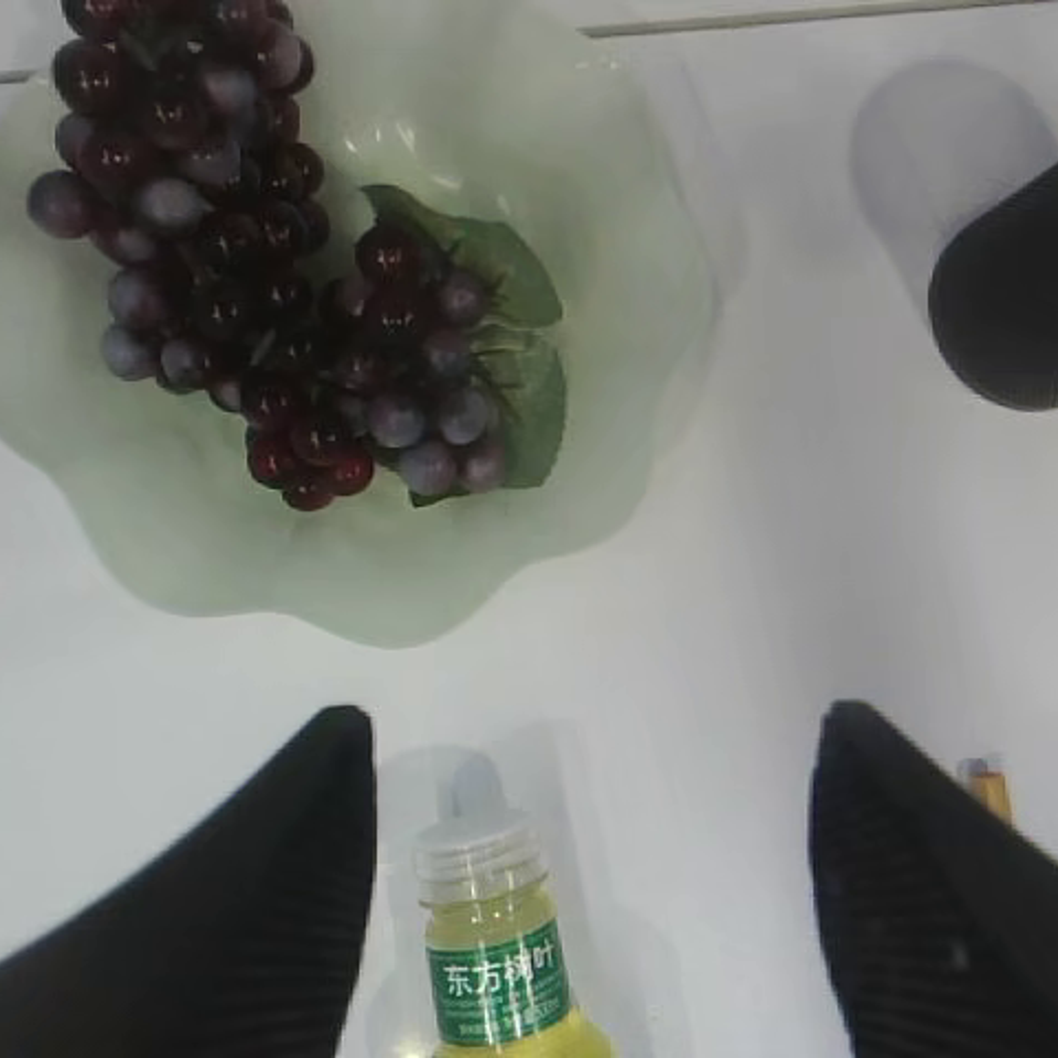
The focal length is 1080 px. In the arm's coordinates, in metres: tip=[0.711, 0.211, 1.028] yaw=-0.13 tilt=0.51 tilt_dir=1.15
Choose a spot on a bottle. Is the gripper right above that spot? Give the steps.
Bottle: at (503, 1001)
Where the gripper would land: (463, 672)
Offset right in the picture: about 0.011 m
Offset up in the picture: about -0.090 m
Picture right, in the arm's axes = (cos(yaw), sin(yaw)) = (cos(-0.13), sin(-0.13)) = (0.992, -0.130)
Picture up, in the arm's axes = (-sin(yaw), cos(yaw)) = (0.130, 0.992)
Move = offset right * picture right + offset up * picture up = 0.011 * (0.992, -0.130) + (-0.090) * (0.130, 0.992) = (-0.001, -0.091) m
Target = tip + move = (0.711, 0.211) + (-0.001, -0.091) = (0.710, 0.120) m
Distance to move = sqrt((-0.001)^2 + (-0.091)^2) = 0.091 m
Lined up (within 0.02 m)? 0.091 >= 0.02, so no
